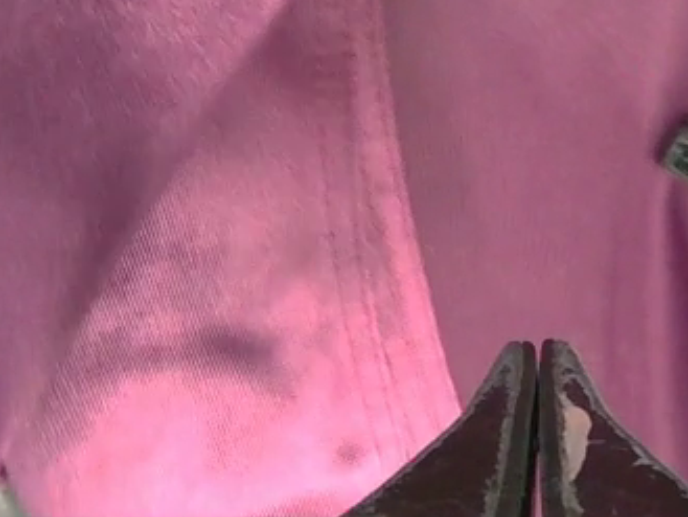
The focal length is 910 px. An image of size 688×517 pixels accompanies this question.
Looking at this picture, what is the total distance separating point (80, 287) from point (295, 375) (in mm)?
43

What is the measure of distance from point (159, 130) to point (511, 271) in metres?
0.083

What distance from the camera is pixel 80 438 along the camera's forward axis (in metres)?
0.155

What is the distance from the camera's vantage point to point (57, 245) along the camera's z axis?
13.9 cm

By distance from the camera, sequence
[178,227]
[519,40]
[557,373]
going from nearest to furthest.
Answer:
1. [557,373]
2. [178,227]
3. [519,40]

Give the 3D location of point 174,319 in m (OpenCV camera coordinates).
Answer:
(-0.026, 0.010, 0.156)

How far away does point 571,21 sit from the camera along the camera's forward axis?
0.581ft

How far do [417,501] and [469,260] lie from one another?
0.105m

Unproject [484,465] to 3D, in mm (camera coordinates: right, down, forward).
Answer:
(14, 21, 92)

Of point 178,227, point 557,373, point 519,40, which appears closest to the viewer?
point 557,373

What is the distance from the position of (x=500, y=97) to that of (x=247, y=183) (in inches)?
2.14

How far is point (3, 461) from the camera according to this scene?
0.150 m

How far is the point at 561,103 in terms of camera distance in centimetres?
18.3

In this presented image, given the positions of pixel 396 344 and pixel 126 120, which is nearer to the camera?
pixel 126 120

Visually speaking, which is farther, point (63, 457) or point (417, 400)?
point (417, 400)

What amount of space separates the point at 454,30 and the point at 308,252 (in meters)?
0.049

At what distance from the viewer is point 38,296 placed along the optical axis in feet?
0.461

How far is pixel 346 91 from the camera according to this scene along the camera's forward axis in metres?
0.157

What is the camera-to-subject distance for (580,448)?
9.4 cm

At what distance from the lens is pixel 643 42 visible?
0.184 meters

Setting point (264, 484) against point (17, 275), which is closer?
point (17, 275)

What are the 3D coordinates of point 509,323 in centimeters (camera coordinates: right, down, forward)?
(3.6, 1.4, 19.6)
